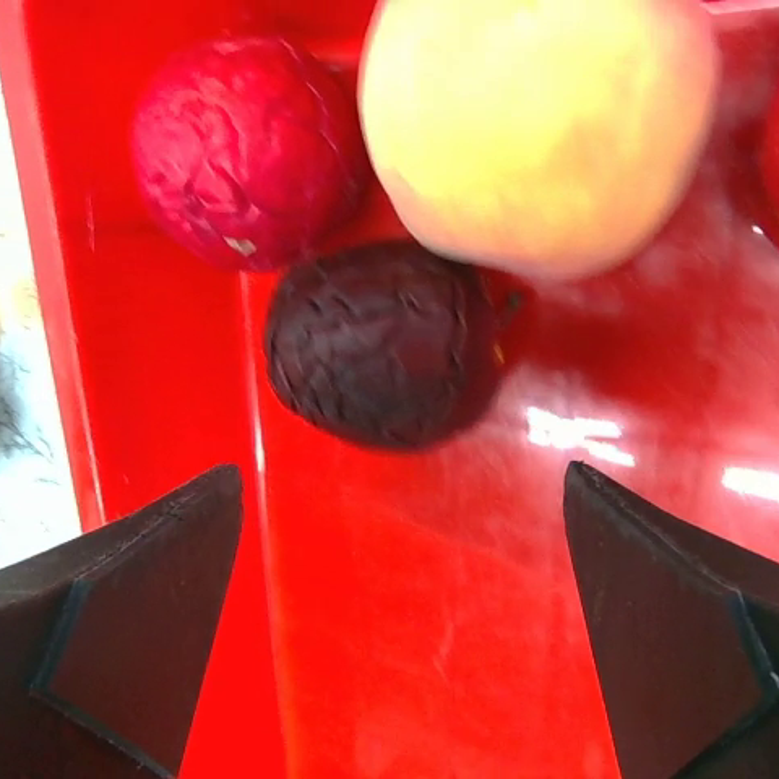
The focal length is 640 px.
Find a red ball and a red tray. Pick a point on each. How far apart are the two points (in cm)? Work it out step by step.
Red ball: pixel (250, 158), depth ≈ 16.2 cm
Red tray: pixel (401, 636), depth ≈ 26.5 cm
Difference in the image plane ≈ 16.5 cm
Depth difference = 26.5 - 16.2 = 10.3 cm
Distance = √(difference in the image plane² + depth difference²) = √(16.5² + 10.3²) = 19.5 cm
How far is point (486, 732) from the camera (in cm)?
26.2
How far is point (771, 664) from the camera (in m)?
0.064
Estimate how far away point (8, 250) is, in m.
0.297
